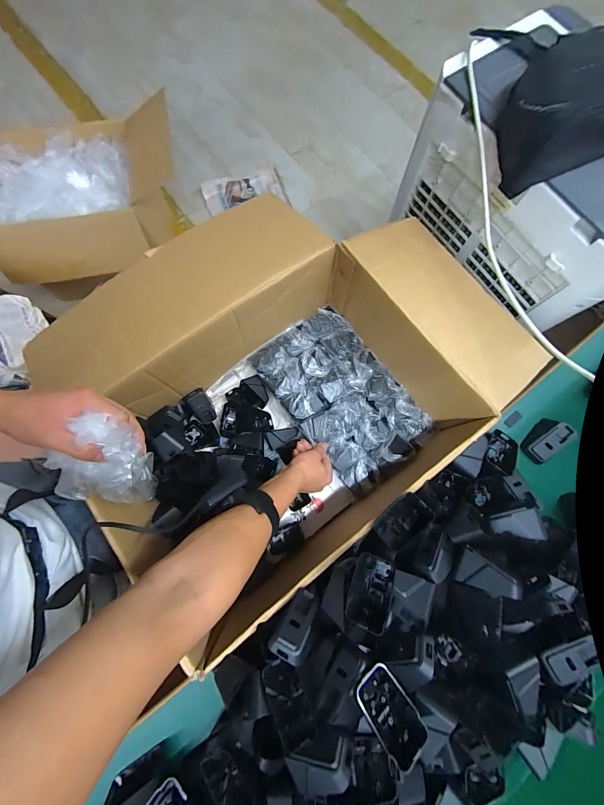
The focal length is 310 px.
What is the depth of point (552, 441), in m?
0.460
